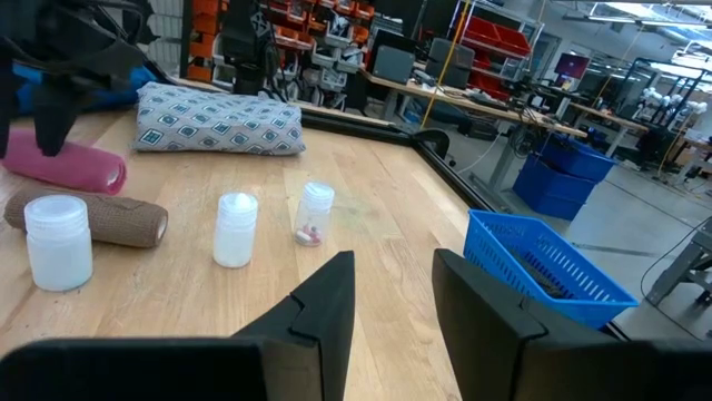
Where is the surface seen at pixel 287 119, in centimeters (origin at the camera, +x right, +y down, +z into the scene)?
(-10.3, -12.2, 53.1)

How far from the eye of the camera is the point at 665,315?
2.233 metres

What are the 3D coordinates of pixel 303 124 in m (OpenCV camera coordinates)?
(-0.112, -0.160, 0.739)

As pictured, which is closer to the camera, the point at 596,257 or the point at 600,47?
the point at 596,257

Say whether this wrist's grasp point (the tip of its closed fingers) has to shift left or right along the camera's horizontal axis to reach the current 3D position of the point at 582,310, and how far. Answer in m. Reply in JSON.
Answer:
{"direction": "right", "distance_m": 0.191}

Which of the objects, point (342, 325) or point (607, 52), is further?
point (607, 52)

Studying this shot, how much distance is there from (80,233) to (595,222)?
3.904 m

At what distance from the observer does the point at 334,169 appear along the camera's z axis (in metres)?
0.584

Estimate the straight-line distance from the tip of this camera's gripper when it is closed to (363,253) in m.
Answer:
0.289

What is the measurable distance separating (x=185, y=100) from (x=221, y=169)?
0.343 feet

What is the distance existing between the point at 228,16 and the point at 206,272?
47.3cm

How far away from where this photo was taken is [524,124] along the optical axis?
2.725 meters

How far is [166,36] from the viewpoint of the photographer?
2702 mm

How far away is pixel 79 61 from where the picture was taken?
30.5 centimetres

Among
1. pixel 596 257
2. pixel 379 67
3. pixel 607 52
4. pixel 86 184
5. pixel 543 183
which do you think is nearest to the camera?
pixel 86 184

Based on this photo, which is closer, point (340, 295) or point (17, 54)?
point (340, 295)

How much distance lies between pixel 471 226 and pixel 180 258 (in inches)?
12.19

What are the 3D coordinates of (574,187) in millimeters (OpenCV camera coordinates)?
(1907, -124, 3115)

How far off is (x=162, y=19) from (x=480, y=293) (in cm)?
328.7

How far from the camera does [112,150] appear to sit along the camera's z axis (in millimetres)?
446

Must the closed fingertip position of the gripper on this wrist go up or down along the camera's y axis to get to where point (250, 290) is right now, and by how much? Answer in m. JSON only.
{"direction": "down", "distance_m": 0.057}

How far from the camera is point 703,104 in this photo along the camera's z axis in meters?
4.066

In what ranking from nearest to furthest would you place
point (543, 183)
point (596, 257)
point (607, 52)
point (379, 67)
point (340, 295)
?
point (340, 295), point (379, 67), point (596, 257), point (543, 183), point (607, 52)

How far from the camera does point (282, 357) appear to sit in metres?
0.039

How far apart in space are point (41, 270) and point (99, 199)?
68mm

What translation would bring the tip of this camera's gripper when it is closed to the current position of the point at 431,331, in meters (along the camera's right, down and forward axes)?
(0.056, 0.098, 0.211)

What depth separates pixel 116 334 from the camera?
0.237 metres
